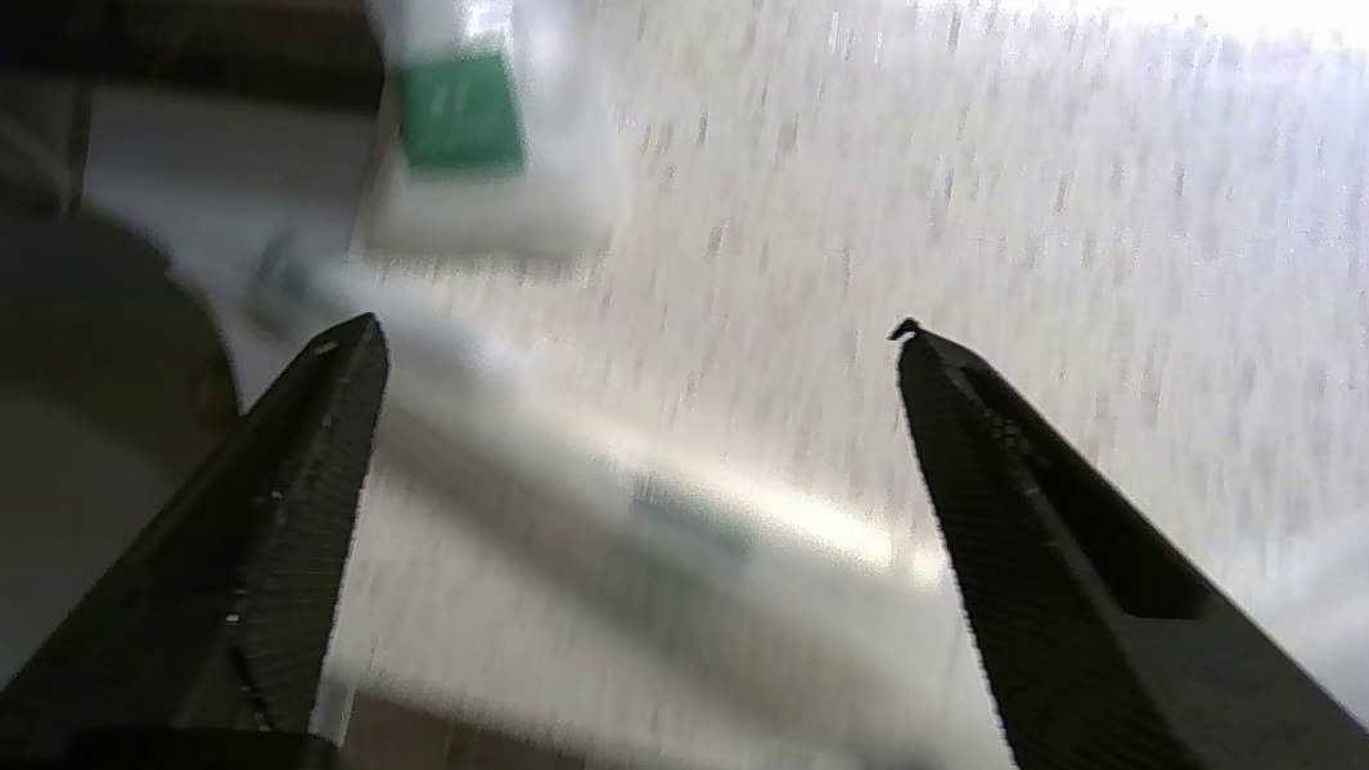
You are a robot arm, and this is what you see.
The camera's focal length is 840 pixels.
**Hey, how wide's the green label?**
1.0 in

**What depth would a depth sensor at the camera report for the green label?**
7.4 in

